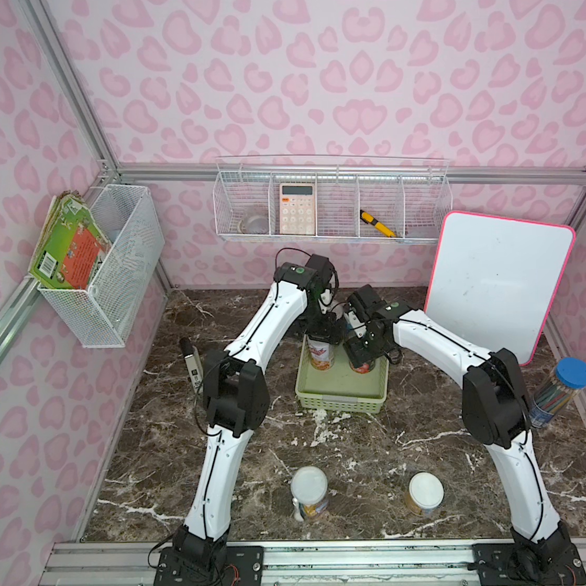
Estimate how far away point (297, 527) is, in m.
0.799
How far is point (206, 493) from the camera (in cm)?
64.0
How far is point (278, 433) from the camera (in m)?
0.926
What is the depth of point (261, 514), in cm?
81.3
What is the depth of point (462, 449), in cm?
89.6
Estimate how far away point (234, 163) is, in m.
0.964
